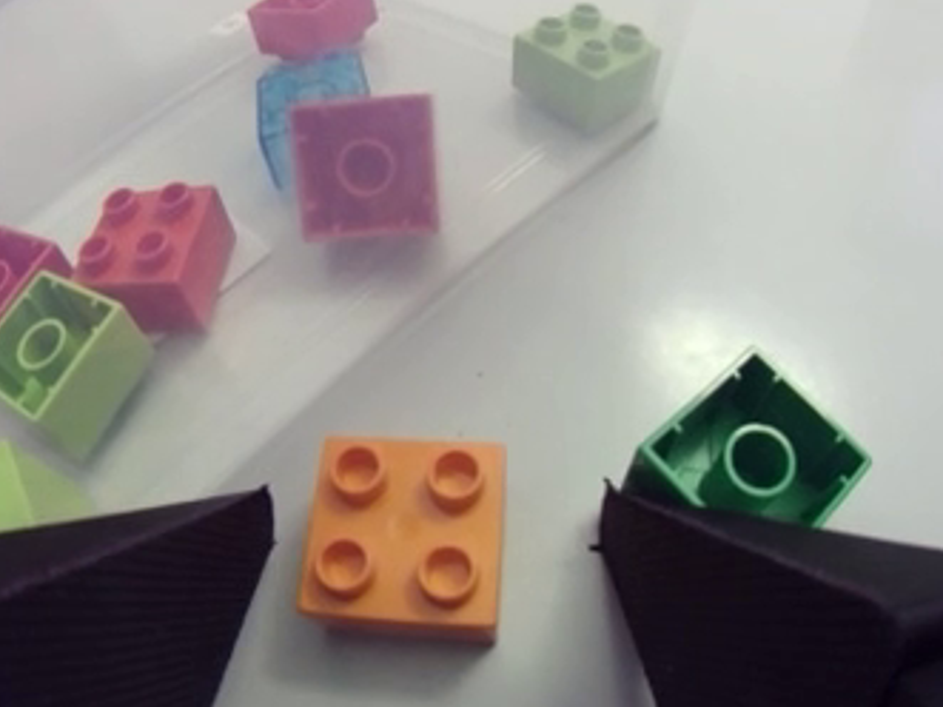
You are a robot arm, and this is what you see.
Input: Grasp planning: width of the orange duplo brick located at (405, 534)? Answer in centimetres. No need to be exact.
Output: The real-world width of the orange duplo brick located at (405, 534) is close to 3 centimetres.
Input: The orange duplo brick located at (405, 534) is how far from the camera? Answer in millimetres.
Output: The distance between the lens and the orange duplo brick located at (405, 534) is 99 millimetres.
